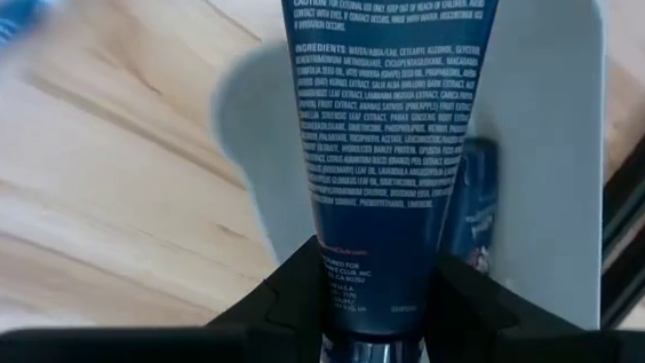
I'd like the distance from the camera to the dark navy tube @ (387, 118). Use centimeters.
6 cm
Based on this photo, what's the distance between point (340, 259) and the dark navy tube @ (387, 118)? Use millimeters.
29 mm
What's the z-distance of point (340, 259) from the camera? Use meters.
0.07 m
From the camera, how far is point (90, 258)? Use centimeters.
20 cm
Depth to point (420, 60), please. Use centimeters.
6 cm
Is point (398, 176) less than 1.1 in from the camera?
nope
